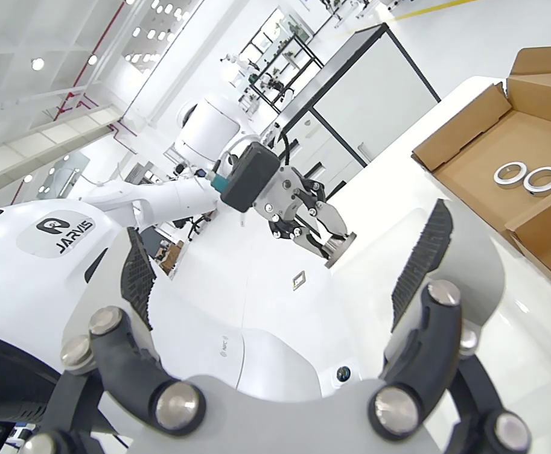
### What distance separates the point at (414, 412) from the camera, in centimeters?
5.3 centimetres.

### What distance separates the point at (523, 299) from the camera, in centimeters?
34.3 centimetres.

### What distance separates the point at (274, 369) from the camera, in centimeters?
49.1 centimetres.

